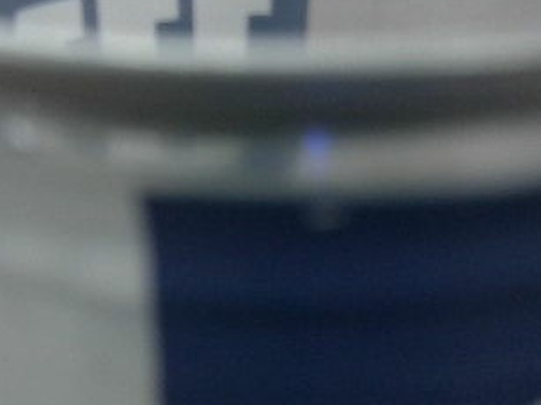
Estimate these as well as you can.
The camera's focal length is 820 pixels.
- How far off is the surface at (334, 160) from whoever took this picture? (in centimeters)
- 9 cm
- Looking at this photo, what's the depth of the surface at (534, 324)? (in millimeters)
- 106 mm
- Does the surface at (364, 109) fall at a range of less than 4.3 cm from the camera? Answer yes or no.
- no
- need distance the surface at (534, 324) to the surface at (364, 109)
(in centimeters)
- 3 cm
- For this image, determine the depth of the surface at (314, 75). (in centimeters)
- 9 cm
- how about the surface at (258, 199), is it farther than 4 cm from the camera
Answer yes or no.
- yes
